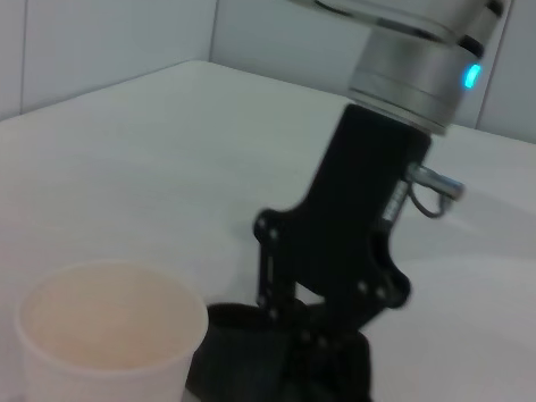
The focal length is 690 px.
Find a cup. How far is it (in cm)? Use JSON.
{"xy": [109, 334], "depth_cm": 29.3}
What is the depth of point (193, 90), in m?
0.848
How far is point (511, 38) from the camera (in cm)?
87.0
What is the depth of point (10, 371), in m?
0.342
